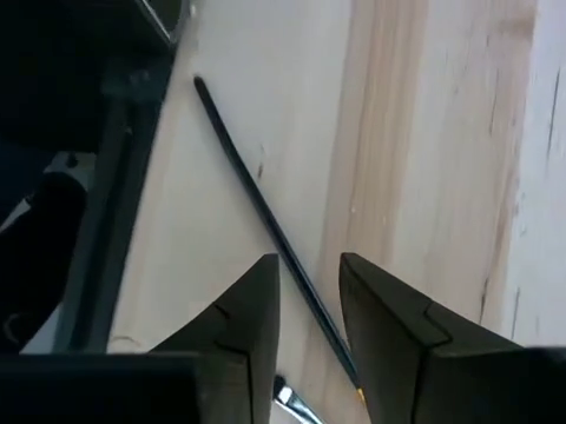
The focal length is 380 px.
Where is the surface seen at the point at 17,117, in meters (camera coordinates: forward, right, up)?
(0.152, -0.107, 0.038)

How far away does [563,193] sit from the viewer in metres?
0.147

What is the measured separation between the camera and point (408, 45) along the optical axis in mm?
155

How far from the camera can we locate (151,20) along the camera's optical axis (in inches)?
4.88

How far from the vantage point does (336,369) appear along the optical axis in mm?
140

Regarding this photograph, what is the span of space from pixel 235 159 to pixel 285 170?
20mm

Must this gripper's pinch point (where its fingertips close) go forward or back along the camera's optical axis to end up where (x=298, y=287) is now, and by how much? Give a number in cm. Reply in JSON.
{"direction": "forward", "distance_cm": 3.3}

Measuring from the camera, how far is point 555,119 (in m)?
0.151

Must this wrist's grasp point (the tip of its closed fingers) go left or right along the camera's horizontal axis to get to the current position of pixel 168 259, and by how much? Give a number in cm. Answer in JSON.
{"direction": "left", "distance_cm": 5.4}

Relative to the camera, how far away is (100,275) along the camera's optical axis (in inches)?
5.62

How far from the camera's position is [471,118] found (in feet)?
0.495

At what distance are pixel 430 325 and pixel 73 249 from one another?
133 mm

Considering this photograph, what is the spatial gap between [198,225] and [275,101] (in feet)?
0.187

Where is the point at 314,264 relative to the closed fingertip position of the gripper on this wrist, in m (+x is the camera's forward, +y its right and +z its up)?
(0.035, 0.001, -0.002)

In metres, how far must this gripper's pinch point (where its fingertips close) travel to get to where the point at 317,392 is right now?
0.056

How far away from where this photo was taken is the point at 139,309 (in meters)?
0.143

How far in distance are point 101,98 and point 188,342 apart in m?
0.122

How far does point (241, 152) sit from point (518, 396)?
12.4 centimetres

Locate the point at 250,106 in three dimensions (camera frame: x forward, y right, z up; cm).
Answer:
(15.2, -1.3, 4.2)

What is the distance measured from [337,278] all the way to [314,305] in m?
0.013

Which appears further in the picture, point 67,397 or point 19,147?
point 19,147

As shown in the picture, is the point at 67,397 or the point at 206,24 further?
the point at 206,24

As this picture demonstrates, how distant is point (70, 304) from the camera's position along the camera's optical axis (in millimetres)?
141

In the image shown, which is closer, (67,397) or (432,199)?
(67,397)

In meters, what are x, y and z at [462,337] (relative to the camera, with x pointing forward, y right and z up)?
(0.063, 0.030, -0.021)
